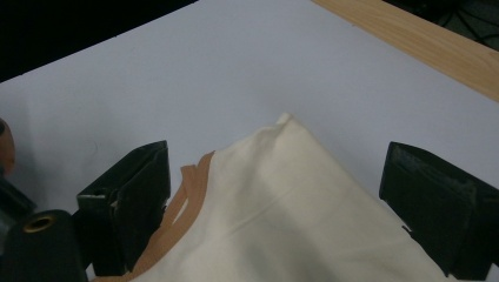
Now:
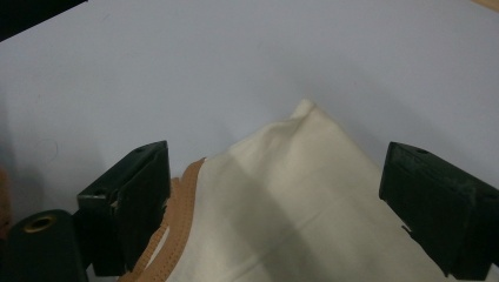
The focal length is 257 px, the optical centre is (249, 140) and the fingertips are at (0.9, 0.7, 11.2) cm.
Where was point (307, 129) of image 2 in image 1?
[287, 132]
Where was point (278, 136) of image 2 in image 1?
[266, 137]
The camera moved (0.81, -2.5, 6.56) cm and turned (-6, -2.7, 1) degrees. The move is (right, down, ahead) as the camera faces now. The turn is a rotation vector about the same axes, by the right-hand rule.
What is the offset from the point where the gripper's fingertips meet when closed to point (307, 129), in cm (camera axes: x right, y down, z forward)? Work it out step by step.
In image 1: (287, 132)
Lens distortion: small
Without the rotation = (287, 132) rotated by (6, 2.7, -1) degrees = (299, 104)
Disparity in y = 104 − 129 = -25 px
Pixels from centre = 104 − 140 = -36 px
Depth = (focal length × move down − pixels from centre × move ahead) / disparity = (257 × (-2.5) − (-36) × 6.56) / (-25) = (-642.5 − (-236.16)) / (-25) = -406.34 / (-25) = 16.3 cm
Right of the camera = (x − centre x) × depth / focal length = (307 − 249) × 16.3 / 257 = 3.7 cm
Down from the camera = (y − centre y) × depth / focal length = (129 − 140) × 16.3 / 257 = -0.7 cm
Offset = (right, down, depth) − fingertips = (3.7, -0.7, 16.3) − (0.9, 0.7, 11.2) = (2.8, -1.4, 5.1) cm
Would the fingertips close on that exact spot? no
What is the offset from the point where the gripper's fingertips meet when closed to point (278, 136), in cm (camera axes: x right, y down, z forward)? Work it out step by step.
In image 1: (266, 137)
Lens distortion: small
Without the rotation = (266, 137) rotated by (6, 2.7, -1) degrees = (278, 109)
Disparity in y = 109 − 136 = -27 px
Pixels from centre = 109 − 140 = -31 px
Depth = (focal length × move down − pixels from centre × move ahead) / disparity = (257 × (-2.5) − (-31) × 6.56) / (-27) = (-642.5 − (-203.36)) / (-27) = -439.14 / (-27) = 16.3 cm
Right of the camera = (x − centre x) × depth / focal length = (278 − 249) × 16.3 / 257 = 1.8 cm
Down from the camera = (y − centre y) × depth / focal length = (136 − 140) × 16.3 / 257 = -0.3 cm
Offset = (right, down, depth) − fingertips = (1.8, -0.3, 16.3) − (0.9, 0.7, 11.2) = (0.9, -1.0, 5.1) cm
Would the fingertips close on that exact spot? no
